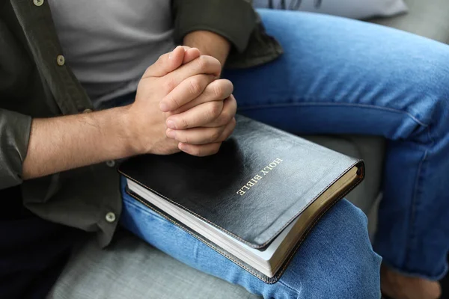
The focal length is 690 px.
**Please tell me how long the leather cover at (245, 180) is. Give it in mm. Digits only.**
260

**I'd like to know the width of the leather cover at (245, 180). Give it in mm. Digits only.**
137

